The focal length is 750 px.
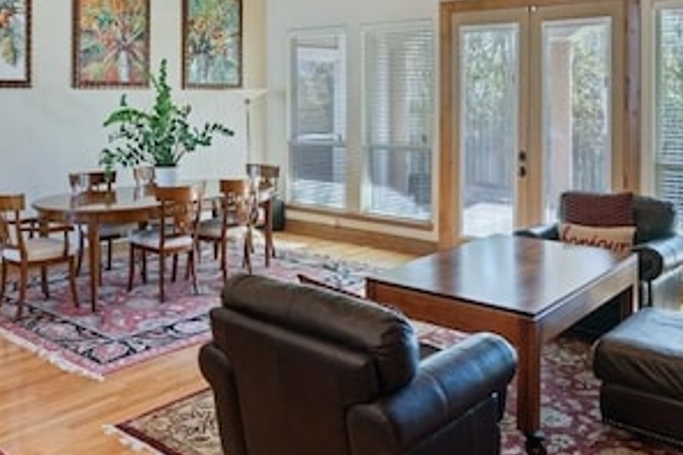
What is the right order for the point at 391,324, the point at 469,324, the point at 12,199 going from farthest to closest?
the point at 12,199 > the point at 469,324 > the point at 391,324

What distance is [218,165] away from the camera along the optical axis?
832cm

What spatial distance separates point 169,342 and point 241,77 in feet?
14.6

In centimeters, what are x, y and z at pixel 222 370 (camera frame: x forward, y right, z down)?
(282, -45, 53)

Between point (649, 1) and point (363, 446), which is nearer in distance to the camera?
point (363, 446)

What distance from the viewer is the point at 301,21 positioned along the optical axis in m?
8.22

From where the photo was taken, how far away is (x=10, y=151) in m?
6.28

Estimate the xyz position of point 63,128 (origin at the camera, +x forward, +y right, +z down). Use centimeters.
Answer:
(665, -252, -90)

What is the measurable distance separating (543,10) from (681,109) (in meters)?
1.43

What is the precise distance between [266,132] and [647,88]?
168 inches

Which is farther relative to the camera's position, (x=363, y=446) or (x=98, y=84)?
(x=98, y=84)

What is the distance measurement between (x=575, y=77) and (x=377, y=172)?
2.28 m

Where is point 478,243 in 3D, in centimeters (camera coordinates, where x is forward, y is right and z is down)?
(466, 83, 9)

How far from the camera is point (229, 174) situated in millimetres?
8479

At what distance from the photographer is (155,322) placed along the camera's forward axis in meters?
5.04

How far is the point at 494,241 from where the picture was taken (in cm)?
476

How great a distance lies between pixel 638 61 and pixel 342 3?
3159 mm

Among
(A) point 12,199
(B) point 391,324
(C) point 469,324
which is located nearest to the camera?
(B) point 391,324

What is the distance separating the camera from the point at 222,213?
6028mm

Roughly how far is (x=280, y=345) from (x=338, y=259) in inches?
181

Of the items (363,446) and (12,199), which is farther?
(12,199)

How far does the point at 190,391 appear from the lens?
3929 mm

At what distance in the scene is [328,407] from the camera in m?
2.46
